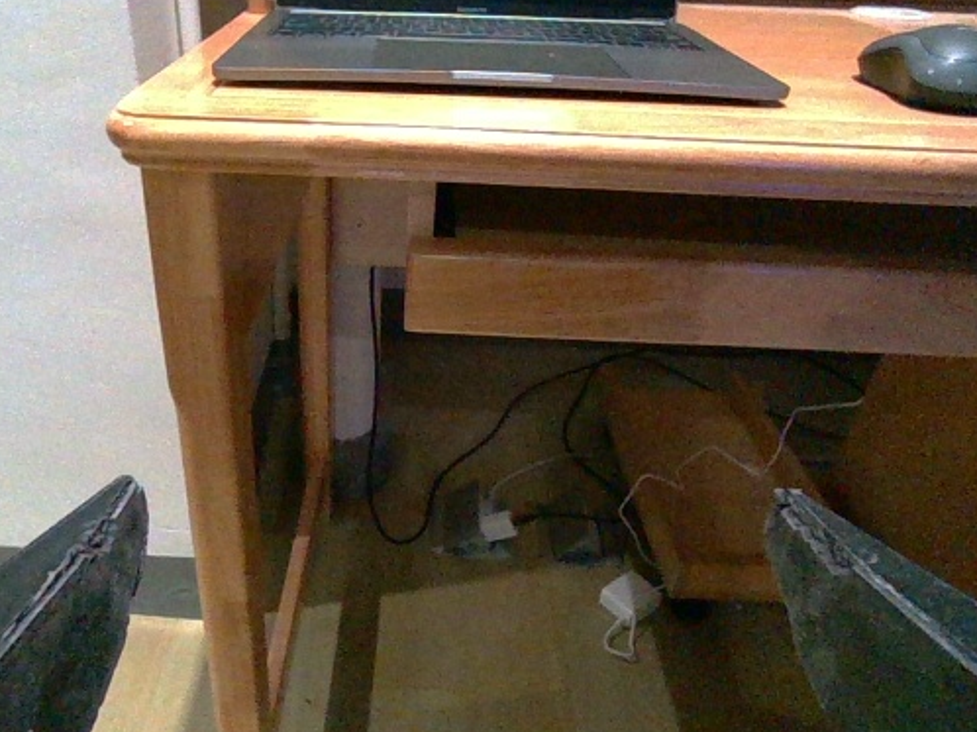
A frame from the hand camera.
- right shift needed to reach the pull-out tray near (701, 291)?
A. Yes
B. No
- A. Yes
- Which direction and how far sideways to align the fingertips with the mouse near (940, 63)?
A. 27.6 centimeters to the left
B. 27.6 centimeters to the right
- B. 27.6 centimeters to the right
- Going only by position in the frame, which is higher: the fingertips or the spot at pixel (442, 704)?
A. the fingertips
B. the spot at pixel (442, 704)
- A. the fingertips
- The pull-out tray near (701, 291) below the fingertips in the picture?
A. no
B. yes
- A. no
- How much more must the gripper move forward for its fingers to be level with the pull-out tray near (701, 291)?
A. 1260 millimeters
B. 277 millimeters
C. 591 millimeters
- B. 277 millimeters
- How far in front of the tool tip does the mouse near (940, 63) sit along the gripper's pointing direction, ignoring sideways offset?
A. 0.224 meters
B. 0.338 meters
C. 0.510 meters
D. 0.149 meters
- B. 0.338 meters
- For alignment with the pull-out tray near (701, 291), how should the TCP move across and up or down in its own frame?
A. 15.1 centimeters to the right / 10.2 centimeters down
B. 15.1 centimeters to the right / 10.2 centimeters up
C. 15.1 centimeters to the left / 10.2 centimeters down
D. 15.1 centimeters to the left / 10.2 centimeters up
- A. 15.1 centimeters to the right / 10.2 centimeters down
